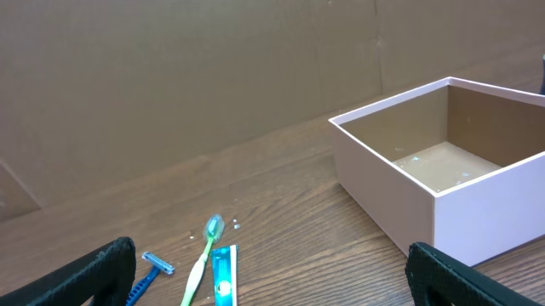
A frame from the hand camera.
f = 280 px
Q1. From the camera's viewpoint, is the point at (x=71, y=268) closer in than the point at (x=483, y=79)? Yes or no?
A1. Yes.

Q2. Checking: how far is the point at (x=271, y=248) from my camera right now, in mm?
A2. 326

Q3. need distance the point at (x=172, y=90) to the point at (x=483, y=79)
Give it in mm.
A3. 634

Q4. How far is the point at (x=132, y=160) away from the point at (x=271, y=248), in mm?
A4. 399

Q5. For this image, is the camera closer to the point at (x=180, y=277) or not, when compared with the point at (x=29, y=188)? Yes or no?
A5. Yes.

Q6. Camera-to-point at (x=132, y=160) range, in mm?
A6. 578

